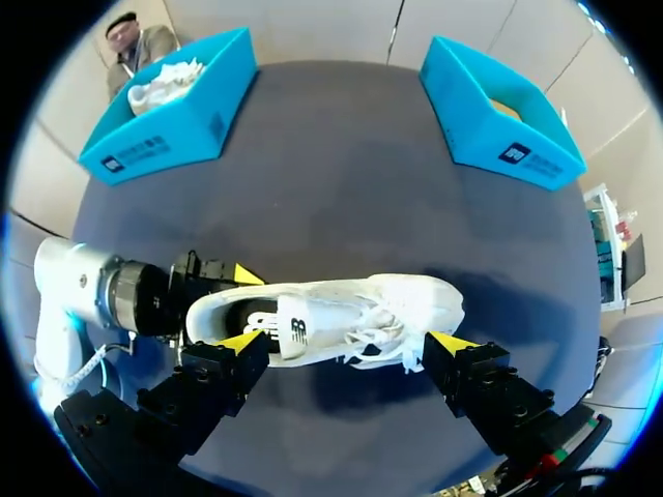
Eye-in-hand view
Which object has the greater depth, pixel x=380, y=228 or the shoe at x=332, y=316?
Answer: pixel x=380, y=228
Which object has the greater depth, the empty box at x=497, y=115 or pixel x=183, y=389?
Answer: the empty box at x=497, y=115
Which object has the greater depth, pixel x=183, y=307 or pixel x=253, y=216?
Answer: pixel x=253, y=216
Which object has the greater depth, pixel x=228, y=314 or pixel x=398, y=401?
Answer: pixel x=398, y=401
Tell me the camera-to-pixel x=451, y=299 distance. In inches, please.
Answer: I'd estimate 8.6 inches.
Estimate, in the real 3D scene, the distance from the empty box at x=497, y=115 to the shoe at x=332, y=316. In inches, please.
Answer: Looks like 13.0 inches.
